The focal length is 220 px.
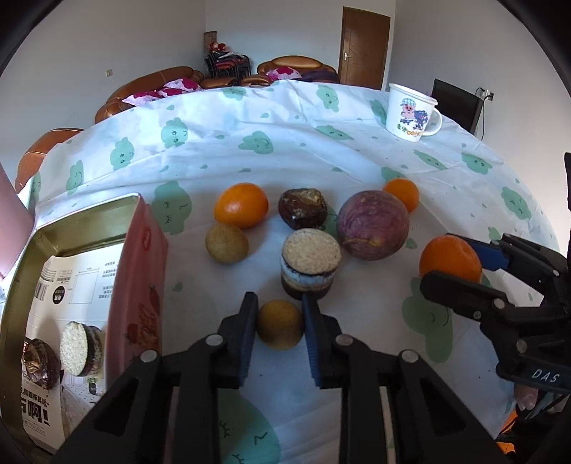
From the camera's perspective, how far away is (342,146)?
9.72 inches

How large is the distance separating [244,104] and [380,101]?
0.298 m

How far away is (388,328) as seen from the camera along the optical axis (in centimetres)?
11.6

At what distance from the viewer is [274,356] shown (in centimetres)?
10.7

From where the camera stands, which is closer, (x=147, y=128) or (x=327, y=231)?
(x=327, y=231)

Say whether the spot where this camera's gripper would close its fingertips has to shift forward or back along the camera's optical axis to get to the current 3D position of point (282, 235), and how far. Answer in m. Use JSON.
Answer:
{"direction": "forward", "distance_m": 0.032}

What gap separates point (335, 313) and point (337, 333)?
0.040 m

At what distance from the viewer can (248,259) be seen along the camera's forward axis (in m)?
0.148

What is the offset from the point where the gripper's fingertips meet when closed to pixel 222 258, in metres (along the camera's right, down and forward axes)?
(-0.036, -0.026, 0.006)

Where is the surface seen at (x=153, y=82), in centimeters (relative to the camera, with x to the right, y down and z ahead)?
(-160.3, -206.5, 185.3)

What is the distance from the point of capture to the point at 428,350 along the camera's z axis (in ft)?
0.338

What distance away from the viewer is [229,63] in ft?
8.960

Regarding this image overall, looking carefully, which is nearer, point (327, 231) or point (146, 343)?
point (146, 343)

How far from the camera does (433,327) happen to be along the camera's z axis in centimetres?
11.3

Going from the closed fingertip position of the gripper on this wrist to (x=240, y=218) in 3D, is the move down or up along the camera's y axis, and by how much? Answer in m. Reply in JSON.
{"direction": "up", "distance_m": 0.053}

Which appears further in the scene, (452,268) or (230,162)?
(230,162)

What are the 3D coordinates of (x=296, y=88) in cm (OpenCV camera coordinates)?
(3.1, -28.4, 32.3)

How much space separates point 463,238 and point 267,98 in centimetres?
33.7

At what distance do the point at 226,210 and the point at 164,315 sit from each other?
8.3cm

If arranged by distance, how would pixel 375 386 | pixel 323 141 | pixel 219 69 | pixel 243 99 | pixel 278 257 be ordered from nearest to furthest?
pixel 375 386, pixel 278 257, pixel 323 141, pixel 243 99, pixel 219 69

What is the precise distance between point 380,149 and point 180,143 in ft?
0.963

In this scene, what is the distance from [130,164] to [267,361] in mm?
309

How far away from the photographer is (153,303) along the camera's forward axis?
111 millimetres

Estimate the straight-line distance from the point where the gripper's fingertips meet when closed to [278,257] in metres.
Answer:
0.032

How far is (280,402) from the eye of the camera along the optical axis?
90mm

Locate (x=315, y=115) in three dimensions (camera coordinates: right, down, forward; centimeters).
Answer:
(6.4, -22.8, 33.6)

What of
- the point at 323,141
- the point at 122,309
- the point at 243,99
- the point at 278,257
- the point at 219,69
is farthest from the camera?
the point at 219,69
